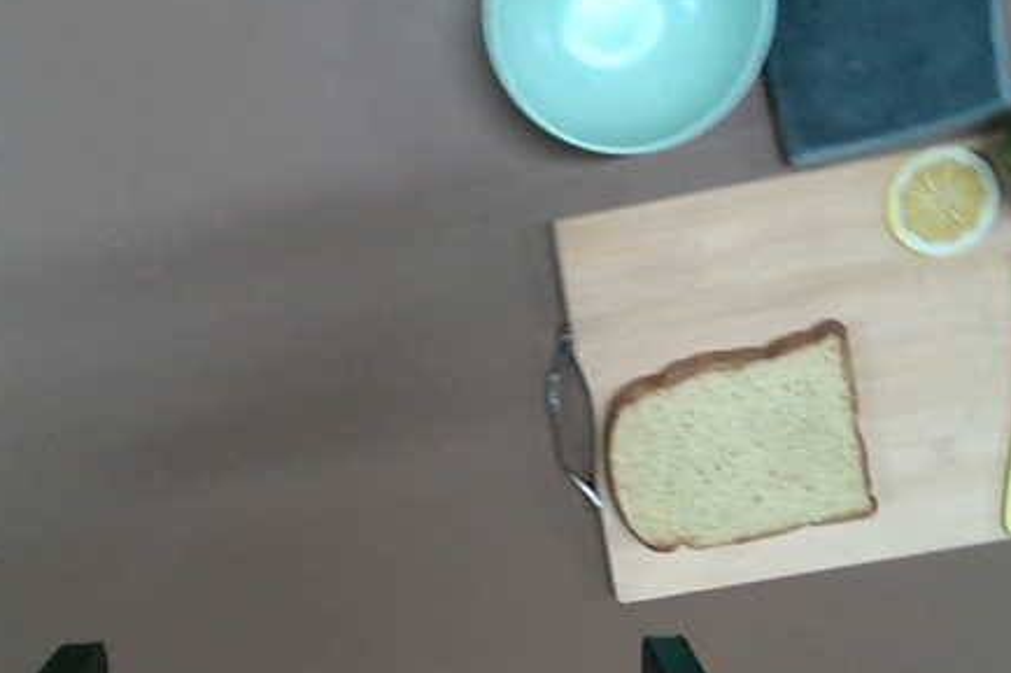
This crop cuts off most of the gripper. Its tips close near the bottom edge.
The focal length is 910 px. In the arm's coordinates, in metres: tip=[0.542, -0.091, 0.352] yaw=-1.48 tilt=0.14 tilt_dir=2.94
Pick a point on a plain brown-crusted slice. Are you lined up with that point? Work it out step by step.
Plain brown-crusted slice: pixel (730, 448)
Spot straight below the gripper: (437, 277)
Offset right in the image ≈ 0.162 m
Offset up in the image ≈ -0.093 m
Image right, in the arm's axes = (cos(yaw), sin(yaw)) = (cos(-1.48), sin(-1.48)) = (0.091, -0.996)
Image up, in the arm's axes = (-sin(yaw), cos(yaw)) = (0.996, 0.091)
Move = offset right × image right + offset up × image up = 0.162 × (0.091, -0.996) + (-0.093) × (0.996, 0.091) = (-0.078, -0.170) m
Goal = tip + move = (0.542, -0.091) + (-0.078, -0.170) = (0.464, -0.261) m
Length of the move = √((-0.078)² + (-0.170)²) = 0.187 m
Lined up (within 0.02 m)? 0.187 ≥ 0.02, so no
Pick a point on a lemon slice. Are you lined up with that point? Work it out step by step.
Lemon slice: pixel (942, 192)
Spot straight below the gripper: (437, 277)
Offset right in the image ≈ 0.270 m
Offset up in the image ≈ 0.047 m
Image right, in the arm's axes = (cos(yaw), sin(yaw)) = (cos(-1.48), sin(-1.48)) = (0.091, -0.996)
Image up, in the arm's axes = (-sin(yaw), cos(yaw)) = (0.996, 0.091)
Move = offset right × image right + offset up × image up = 0.270 × (0.091, -0.996) + 0.047 × (0.996, 0.091) = (0.071, -0.265) m
Goal = tip + move = (0.542, -0.091) + (0.071, -0.265) = (0.613, -0.356) m
Length of the move = √(0.071² + (-0.265)²) = 0.274 m
Lined up (within 0.02 m)? 0.274 ≥ 0.02, so no
